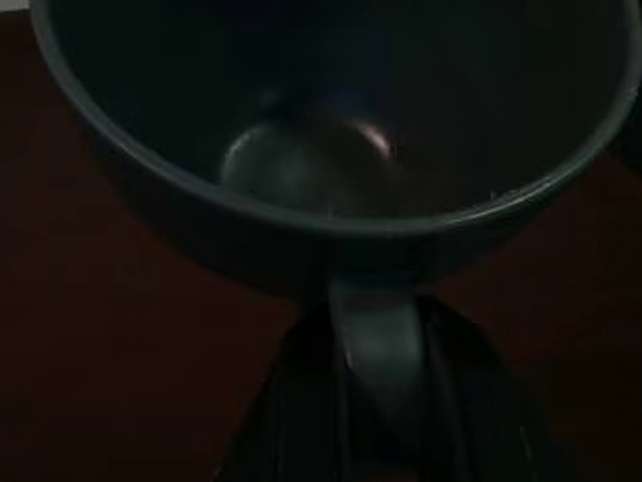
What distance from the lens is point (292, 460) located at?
74mm

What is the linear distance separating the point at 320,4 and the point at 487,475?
105 millimetres

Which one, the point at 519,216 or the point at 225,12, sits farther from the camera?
the point at 225,12

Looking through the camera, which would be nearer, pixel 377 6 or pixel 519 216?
pixel 519 216

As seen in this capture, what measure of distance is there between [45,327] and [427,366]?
0.26 meters

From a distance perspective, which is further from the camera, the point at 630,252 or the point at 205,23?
the point at 630,252

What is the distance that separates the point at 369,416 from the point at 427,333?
0.01m

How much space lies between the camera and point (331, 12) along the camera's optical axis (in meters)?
0.15

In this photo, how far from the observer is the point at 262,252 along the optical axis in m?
0.09

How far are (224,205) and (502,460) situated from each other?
0.131 feet

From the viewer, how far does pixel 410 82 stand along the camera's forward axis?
15.5 centimetres

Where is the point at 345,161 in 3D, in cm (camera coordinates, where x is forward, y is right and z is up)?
(15.9, 0.5, 1.7)

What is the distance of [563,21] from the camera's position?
0.400 feet

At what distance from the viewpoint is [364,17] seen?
15.2 cm

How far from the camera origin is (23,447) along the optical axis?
26.9 centimetres

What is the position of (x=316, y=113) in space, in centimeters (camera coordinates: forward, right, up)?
(16.4, -0.1, 2.8)

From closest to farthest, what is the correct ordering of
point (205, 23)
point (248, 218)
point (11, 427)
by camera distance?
point (248, 218)
point (205, 23)
point (11, 427)

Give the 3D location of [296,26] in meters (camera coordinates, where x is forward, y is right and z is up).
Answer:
(0.153, -0.005, 0.044)

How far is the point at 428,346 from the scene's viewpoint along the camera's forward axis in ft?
0.30

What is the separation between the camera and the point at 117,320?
1.061 feet

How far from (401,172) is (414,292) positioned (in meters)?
0.06

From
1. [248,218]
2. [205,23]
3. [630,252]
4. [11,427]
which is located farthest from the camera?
[630,252]

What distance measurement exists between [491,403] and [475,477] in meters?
0.01
